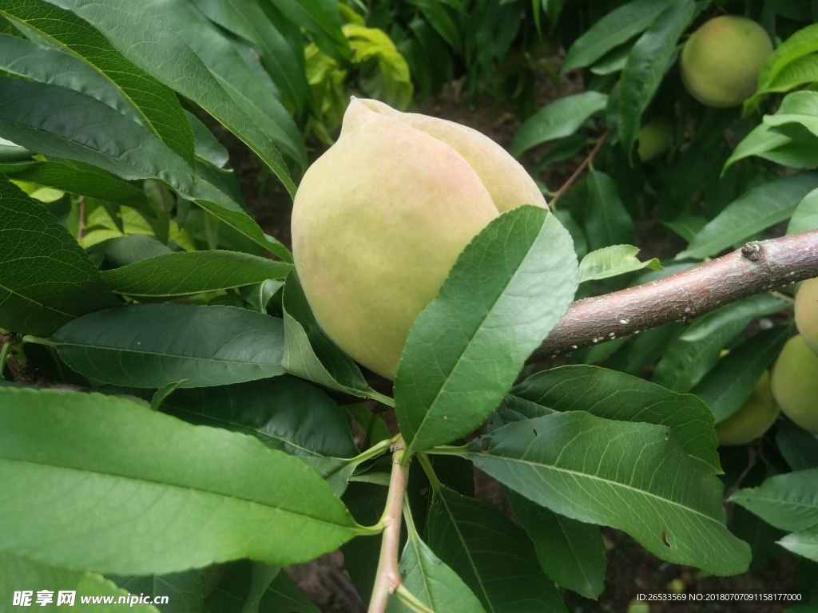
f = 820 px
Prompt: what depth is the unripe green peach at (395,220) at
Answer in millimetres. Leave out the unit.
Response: 214

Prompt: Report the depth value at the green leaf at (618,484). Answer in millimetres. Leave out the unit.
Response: 226

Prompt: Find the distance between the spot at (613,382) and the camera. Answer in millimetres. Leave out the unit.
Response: 249

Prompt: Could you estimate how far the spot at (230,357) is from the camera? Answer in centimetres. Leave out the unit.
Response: 24.4

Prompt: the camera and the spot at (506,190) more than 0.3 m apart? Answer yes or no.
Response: No

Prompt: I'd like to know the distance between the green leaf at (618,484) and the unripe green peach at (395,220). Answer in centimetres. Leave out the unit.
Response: 9.5

